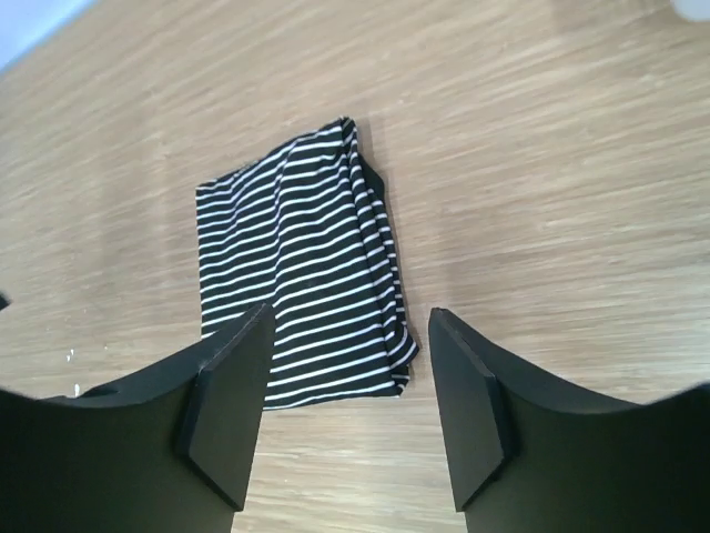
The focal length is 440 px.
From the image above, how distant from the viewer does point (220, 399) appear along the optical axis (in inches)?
3.62

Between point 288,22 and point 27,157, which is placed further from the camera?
point 27,157

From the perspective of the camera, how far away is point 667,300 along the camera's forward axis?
0.23 metres

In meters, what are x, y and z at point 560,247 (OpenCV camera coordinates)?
(0.121, -0.011, 0.257)

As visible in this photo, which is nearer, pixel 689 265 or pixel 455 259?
pixel 689 265

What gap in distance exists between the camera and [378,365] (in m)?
0.28

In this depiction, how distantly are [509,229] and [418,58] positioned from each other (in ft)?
0.47

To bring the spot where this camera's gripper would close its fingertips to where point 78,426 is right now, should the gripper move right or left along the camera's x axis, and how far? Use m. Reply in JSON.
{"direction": "left", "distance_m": 0.028}

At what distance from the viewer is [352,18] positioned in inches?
13.69

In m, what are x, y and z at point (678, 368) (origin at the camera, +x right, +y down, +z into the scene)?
(0.168, 0.053, 0.224)

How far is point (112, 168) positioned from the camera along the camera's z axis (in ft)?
1.61

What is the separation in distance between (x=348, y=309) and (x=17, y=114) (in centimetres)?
63.5

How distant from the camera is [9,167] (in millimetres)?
616

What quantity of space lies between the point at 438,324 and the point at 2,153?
2.504 ft

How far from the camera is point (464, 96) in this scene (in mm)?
295

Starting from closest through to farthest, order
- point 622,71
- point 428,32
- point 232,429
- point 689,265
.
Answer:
point 232,429
point 689,265
point 622,71
point 428,32

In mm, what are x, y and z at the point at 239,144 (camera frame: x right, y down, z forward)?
(-107, -111, 396)

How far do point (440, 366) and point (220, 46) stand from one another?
0.41 metres

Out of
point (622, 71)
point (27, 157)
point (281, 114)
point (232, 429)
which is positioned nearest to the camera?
point (232, 429)

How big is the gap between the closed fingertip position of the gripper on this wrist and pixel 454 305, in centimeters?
15.1

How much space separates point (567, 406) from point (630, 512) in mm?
19

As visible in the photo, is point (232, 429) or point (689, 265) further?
point (689, 265)

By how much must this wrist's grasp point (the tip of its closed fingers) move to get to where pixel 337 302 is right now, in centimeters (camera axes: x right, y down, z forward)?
(-1.0, 0.7, 14.7)

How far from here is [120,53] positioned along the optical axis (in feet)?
1.66

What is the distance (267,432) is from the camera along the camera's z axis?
0.35 metres

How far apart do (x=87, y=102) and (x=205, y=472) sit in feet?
1.95

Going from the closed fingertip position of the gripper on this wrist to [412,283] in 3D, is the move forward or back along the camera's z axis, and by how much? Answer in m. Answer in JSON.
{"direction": "forward", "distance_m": 0.151}
